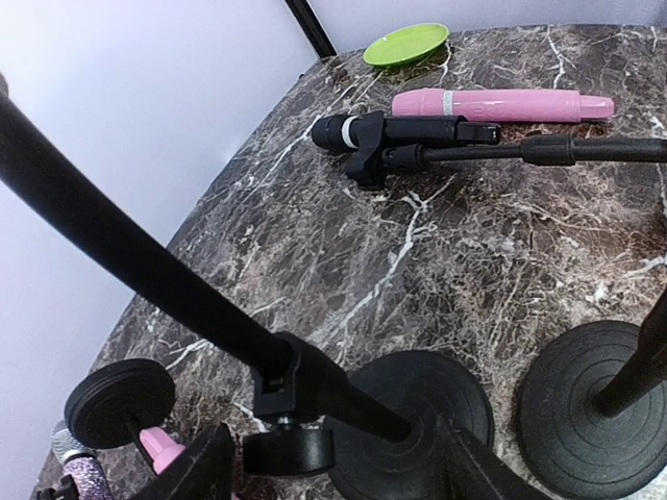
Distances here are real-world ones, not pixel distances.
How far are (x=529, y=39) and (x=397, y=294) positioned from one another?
432 millimetres

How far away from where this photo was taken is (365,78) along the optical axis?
1.719 feet

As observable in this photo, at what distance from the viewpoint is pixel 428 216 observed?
30.3cm

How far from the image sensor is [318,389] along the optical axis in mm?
106

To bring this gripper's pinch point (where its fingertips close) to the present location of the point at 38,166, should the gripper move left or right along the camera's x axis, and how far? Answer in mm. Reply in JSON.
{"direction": "left", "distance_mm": 53}

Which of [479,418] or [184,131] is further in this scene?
[184,131]

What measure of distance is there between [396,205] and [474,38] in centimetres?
36.0

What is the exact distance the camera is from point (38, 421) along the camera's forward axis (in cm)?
38.2

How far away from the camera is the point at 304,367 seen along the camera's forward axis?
102 mm

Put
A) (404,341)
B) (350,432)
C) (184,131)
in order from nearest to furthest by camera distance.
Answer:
(350,432) < (404,341) < (184,131)

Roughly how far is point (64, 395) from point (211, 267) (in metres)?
0.33

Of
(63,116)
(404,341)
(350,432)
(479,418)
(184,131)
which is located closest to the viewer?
(479,418)

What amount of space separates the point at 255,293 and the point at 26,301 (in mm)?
348

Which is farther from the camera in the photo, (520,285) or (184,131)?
(184,131)

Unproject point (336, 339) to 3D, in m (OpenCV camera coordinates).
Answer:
(0.009, 0.069, 0.275)

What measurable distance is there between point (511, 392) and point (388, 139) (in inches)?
10.00

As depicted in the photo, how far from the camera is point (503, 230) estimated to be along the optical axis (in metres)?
0.26

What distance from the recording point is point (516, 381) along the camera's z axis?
19.0cm

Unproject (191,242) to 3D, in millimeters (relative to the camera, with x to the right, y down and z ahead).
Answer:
(-187, -13, 478)

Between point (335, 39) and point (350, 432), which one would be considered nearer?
point (350, 432)

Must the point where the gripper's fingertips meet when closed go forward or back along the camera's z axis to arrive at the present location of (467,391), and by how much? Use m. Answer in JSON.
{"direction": "forward", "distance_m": 0.098}

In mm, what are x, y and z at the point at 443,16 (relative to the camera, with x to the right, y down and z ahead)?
(221, -439, 542)

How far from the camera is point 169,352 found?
362 mm

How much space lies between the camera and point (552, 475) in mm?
136

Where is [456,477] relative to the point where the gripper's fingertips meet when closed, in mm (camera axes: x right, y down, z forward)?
(25, -7, -32)

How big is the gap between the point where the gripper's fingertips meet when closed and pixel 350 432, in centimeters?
12.9

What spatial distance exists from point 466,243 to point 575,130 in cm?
16.7
